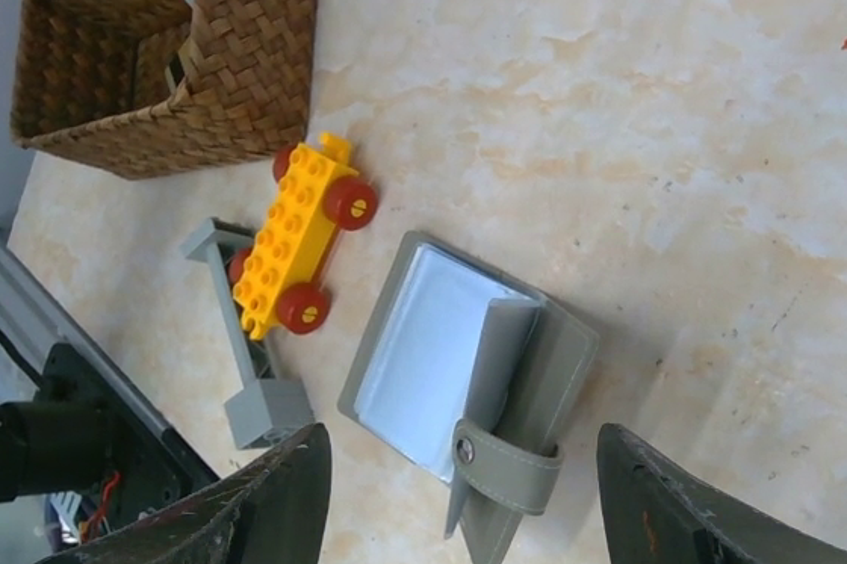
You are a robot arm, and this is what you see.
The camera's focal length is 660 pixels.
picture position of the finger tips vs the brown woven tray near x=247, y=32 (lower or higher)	lower
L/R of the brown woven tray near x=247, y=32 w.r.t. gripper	left
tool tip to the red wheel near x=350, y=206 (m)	0.223
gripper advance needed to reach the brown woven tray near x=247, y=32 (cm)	27.3
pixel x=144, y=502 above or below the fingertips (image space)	below
